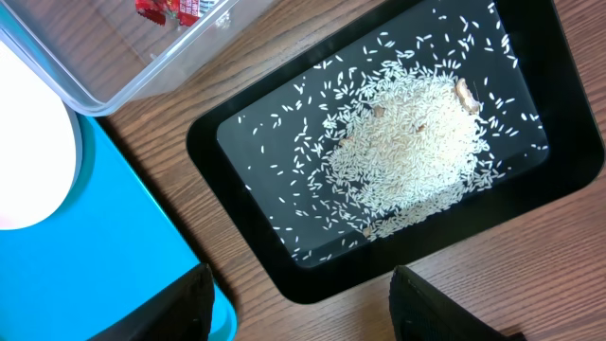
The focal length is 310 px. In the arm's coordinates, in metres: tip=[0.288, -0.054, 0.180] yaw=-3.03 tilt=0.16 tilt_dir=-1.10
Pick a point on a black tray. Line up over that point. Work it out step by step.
Black tray: pixel (554, 170)
Spot straight below the gripper: (313, 150)
Error right in the picture ~ 0.204 m
Error up in the picture ~ -0.013 m
Picture right, in the arm's axes = (cos(yaw), sin(yaw)) = (cos(-3.03), sin(-3.03)) = (-0.994, -0.111)
Picture up, in the arm's axes = (-sin(yaw), cos(yaw)) = (0.111, -0.994)
Move = error right * picture right + error up * picture up = 0.204 * (-0.994, -0.111) + (-0.013) * (0.111, -0.994) = (-0.204, -0.010) m
Goal = tip + move = (0.288, -0.054) + (-0.204, -0.010) = (0.084, -0.064) m
Length of the move = sqrt((-0.204)**2 + (-0.010)**2) = 0.204 m
Lined up before the move (within 0.02 m)? 0.204 >= 0.02, so no
